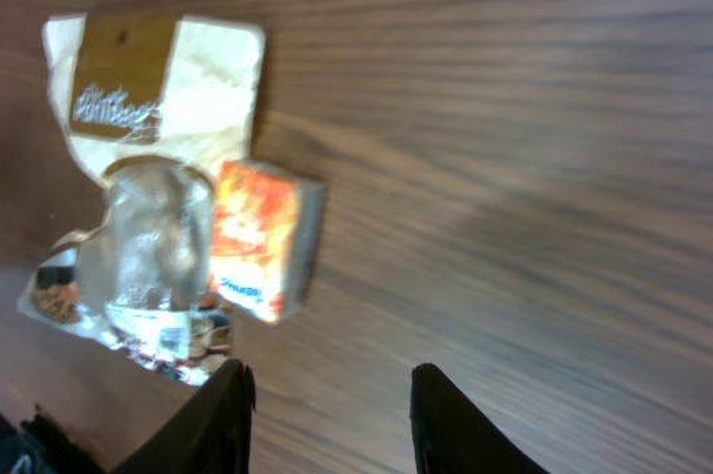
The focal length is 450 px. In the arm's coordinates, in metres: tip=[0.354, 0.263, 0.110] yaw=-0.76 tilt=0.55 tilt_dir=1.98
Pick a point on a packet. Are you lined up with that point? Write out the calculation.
Packet: at (268, 200)
Spot straight below the gripper: (477, 254)
Offset right in the picture: about -0.094 m
Offset up in the picture: about 0.019 m
Picture right, in the arm's axes = (cos(yaw), sin(yaw)) = (cos(-0.76), sin(-0.76)) = (0.725, -0.689)
Picture up, in the arm's axes = (-sin(yaw), cos(yaw)) = (0.689, 0.725)
Move = offset right * picture right + offset up * picture up = -0.094 * (0.725, -0.689) + 0.019 * (0.689, 0.725) = (-0.055, 0.079) m
Target = tip + move = (0.354, 0.263) + (-0.055, 0.079) = (0.299, 0.342) m
Length of the move = sqrt((-0.055)^2 + 0.079^2) = 0.096 m
Lined up (within 0.02 m)? 0.096 >= 0.02, so no
